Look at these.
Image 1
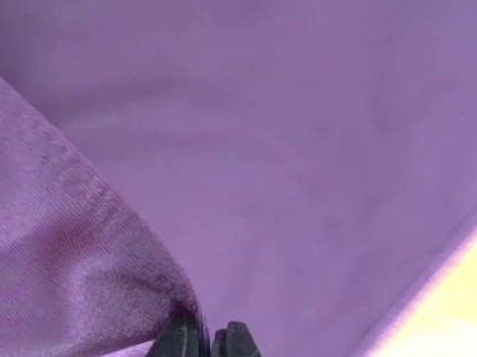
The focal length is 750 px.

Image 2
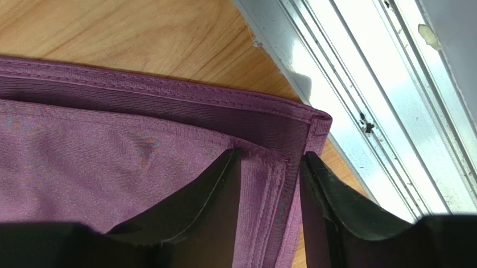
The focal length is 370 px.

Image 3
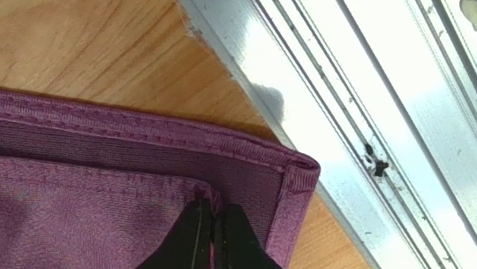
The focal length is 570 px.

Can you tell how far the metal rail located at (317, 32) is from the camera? 16.6cm
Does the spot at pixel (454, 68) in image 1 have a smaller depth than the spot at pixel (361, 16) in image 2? no
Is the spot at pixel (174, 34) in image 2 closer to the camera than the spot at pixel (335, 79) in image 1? yes
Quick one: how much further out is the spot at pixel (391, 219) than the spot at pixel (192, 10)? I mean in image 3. 5.5cm
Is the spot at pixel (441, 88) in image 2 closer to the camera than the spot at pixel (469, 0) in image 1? yes
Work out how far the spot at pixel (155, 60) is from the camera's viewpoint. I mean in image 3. 13.5cm
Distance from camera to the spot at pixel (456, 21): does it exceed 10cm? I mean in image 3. yes
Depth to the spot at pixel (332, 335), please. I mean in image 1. 30.4cm
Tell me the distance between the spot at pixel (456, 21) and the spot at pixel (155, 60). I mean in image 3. 10.6cm
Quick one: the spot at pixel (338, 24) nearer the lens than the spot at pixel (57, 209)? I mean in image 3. no
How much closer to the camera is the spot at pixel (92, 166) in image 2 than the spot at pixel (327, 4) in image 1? 8.4cm
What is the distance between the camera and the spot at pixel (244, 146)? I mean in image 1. 24.9cm
